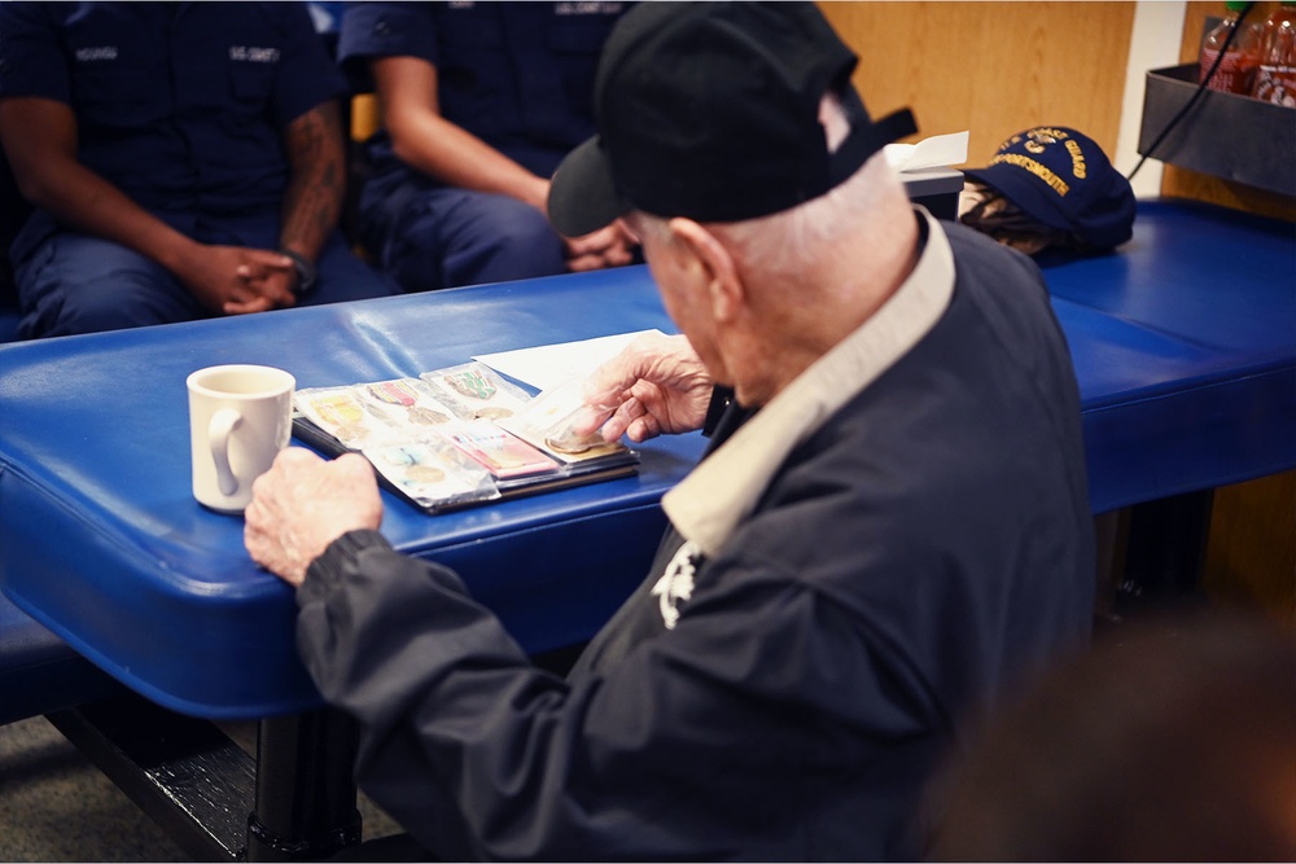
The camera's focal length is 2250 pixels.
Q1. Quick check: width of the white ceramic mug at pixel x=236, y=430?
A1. About 0.07 m.

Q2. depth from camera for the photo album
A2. About 1.63 m.

